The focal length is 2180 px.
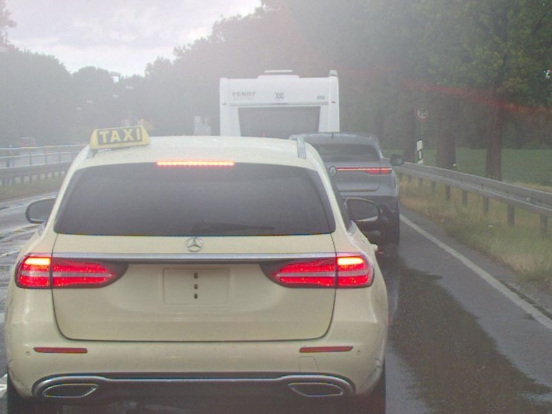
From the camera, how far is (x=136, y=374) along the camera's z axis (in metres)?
9.58

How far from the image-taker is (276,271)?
9.71m

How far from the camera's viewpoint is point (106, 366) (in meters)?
9.63

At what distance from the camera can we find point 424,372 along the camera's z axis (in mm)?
9663

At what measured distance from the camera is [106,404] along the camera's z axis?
379 inches

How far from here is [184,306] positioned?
31.7 ft

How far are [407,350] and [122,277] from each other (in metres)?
1.40

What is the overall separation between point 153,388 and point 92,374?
10.9 inches

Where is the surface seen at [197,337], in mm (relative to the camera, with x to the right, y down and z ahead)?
(-348, 573, 9658)

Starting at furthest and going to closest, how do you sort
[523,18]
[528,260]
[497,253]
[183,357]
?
[523,18] → [497,253] → [528,260] → [183,357]

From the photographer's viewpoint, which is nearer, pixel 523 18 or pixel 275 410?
pixel 275 410

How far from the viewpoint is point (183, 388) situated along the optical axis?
31.4 ft

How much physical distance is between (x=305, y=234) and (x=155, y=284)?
702mm

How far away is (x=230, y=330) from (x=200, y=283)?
0.25 metres

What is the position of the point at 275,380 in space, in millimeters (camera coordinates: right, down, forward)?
(-2, 755, 9610)

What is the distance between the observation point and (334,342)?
969cm

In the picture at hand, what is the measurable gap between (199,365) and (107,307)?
487 millimetres

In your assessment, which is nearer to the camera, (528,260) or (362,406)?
(362,406)

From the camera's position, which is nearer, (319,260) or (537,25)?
(319,260)

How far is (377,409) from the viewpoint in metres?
10.2

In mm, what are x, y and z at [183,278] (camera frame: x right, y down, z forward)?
(-411, 312, 9730)

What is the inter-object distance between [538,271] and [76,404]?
13.1 meters

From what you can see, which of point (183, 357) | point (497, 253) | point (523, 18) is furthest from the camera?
point (523, 18)
